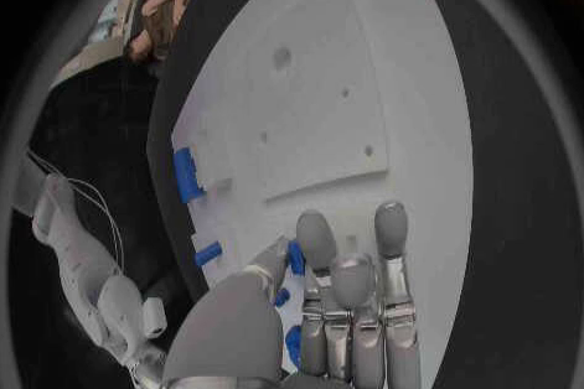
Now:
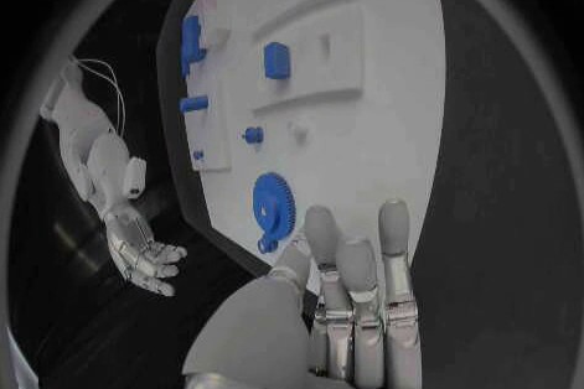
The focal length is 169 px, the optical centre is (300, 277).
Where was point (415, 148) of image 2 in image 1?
[435, 325]
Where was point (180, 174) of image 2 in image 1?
[191, 280]
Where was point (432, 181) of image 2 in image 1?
[446, 343]
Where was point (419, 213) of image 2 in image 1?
[436, 362]
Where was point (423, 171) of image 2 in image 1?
[440, 339]
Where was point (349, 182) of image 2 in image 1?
hidden
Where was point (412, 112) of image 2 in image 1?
[434, 300]
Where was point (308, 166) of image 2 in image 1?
hidden
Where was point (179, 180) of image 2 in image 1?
[190, 284]
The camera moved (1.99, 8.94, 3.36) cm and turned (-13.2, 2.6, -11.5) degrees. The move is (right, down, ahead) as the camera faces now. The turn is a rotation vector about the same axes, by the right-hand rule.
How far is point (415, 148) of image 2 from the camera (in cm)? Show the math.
Match in image 1: (435, 325)
Lens distortion: too large to triangulate
Depth ~ 7.9 cm
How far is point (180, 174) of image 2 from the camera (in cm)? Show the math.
Match in image 1: (191, 280)
Lens distortion: too large to triangulate
Depth ~ 41.3 cm
